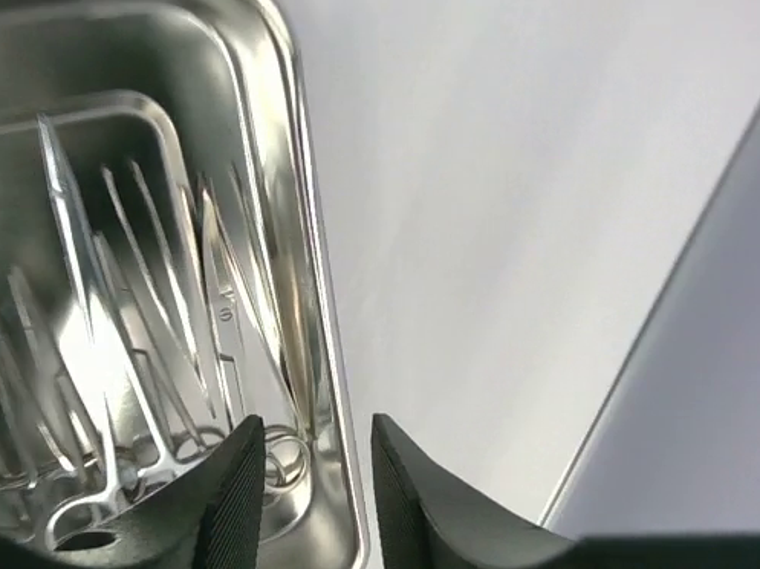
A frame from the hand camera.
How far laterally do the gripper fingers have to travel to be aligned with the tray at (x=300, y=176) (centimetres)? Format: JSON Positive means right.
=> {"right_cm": -0.6}
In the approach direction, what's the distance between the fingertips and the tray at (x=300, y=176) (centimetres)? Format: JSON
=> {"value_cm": 8.5}
